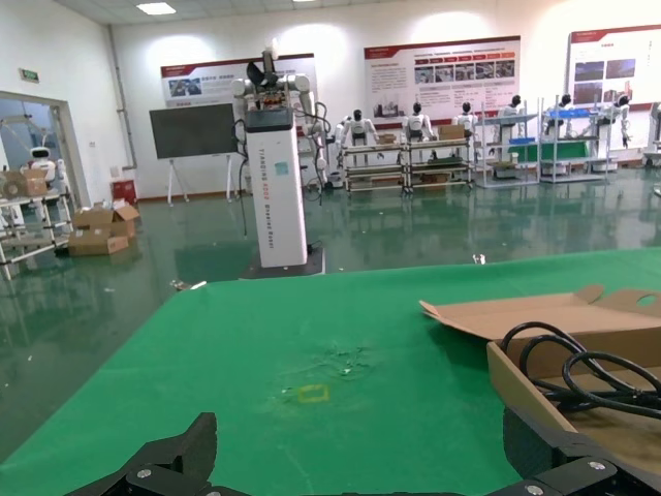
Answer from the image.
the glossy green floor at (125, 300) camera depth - 10 ft
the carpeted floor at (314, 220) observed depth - not visible
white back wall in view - yes
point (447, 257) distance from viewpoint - 11 ft
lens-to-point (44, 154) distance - 17 ft
